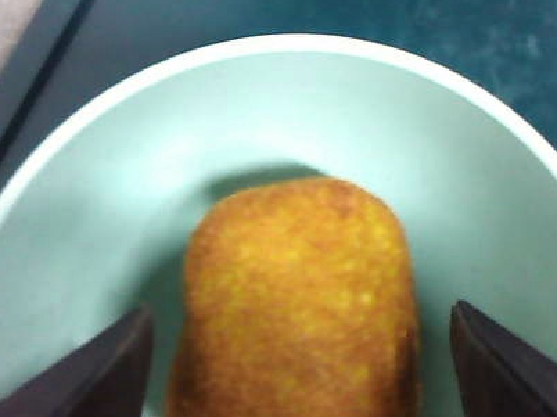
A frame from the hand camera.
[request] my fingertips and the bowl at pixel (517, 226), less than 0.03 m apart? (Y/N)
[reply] N.
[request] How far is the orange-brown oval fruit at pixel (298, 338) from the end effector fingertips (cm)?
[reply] 0.5
